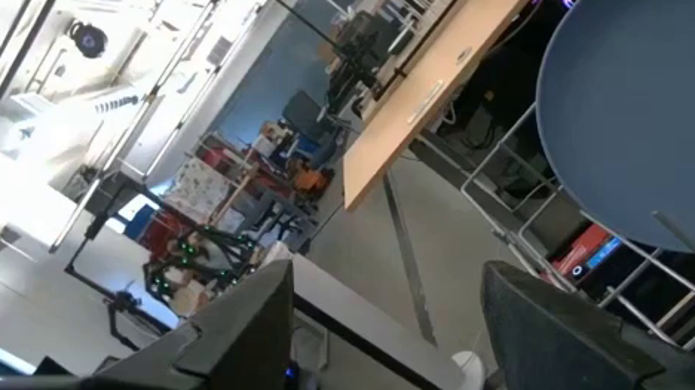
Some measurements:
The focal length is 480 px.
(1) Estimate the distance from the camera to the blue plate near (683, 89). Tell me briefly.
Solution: 0.30 m or so.
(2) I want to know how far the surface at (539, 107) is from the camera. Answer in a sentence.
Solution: I'd say 0.32 m.
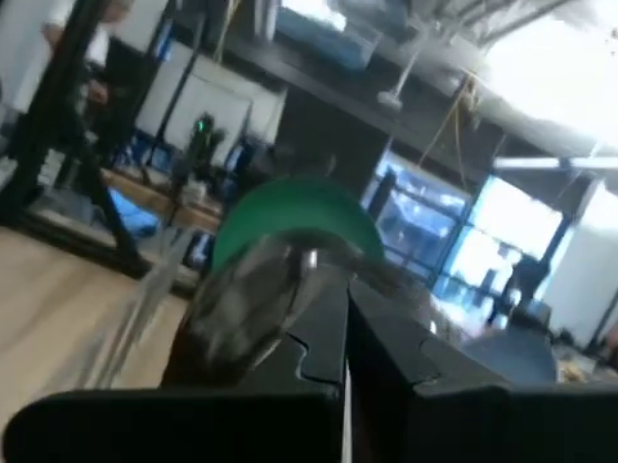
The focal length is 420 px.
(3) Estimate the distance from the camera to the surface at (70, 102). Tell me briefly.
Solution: 0.68 m or so.
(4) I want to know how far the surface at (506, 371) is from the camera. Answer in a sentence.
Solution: I'd say 0.54 m.
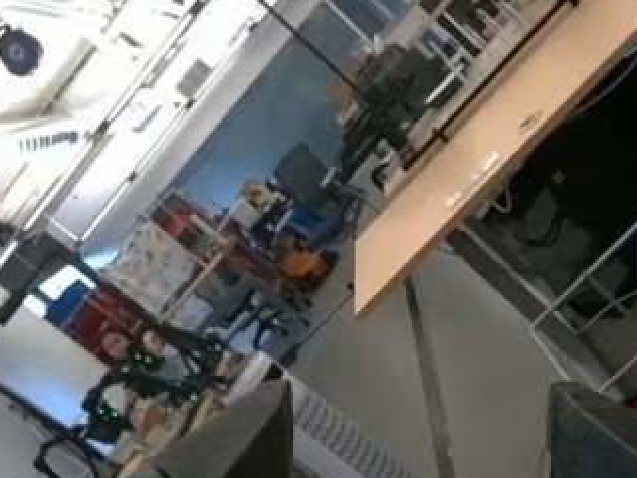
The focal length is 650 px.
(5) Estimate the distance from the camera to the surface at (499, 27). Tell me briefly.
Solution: 2.66 m or so.
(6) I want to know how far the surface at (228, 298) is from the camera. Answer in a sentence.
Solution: I'd say 4.77 m.
